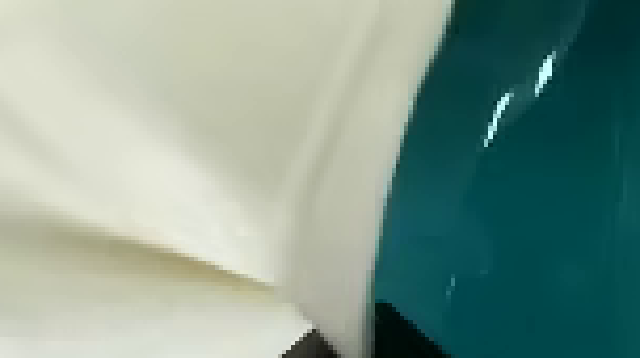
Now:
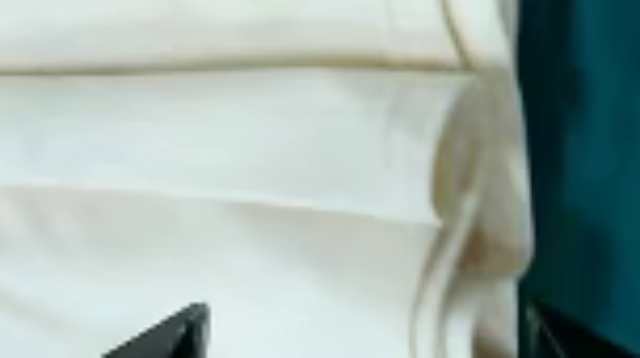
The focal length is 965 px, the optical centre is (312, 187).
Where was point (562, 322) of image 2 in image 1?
on the gripper
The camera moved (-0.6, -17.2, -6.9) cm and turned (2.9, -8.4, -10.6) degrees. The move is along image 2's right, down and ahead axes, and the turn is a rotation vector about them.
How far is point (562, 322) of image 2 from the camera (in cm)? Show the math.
Same point in image 1: it moves with the camera, so can't triangulate
Depth ≈ 15.4 cm
